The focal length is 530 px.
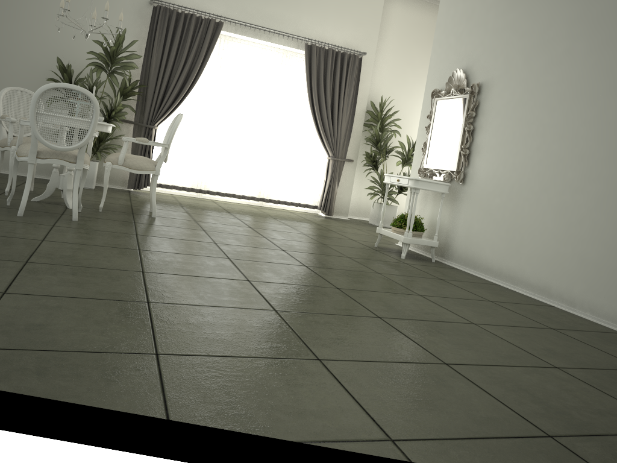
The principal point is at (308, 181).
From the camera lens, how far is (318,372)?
6.33ft

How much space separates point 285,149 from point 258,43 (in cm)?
163

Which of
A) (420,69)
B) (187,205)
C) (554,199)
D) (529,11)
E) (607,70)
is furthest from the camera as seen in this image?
(420,69)

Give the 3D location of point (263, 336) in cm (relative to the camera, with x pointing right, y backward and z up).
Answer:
(-19, -222, -65)

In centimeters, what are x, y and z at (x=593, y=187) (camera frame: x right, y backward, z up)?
(208, -388, -5)

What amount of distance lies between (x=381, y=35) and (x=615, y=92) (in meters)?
5.56

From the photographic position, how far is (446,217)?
551cm

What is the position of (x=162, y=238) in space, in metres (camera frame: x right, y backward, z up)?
(-1.14, -4.14, -0.44)

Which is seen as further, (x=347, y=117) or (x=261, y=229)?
(x=347, y=117)

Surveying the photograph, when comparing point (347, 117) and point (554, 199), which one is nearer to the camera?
point (554, 199)

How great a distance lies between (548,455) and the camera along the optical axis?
1.58m

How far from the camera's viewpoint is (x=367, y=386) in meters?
1.88

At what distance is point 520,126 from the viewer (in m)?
4.67

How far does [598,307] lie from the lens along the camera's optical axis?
370 centimetres

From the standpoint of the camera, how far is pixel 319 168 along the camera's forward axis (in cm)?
838

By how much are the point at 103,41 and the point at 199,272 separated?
5223mm

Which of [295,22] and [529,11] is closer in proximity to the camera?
[529,11]

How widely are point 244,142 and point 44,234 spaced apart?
15.2 ft

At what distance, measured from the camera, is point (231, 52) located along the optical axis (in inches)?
307

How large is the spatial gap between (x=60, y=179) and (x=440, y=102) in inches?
156

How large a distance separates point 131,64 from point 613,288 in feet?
19.2

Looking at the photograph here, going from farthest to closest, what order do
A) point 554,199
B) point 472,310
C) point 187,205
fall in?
point 187,205 > point 554,199 > point 472,310

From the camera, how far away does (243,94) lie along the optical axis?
25.9ft
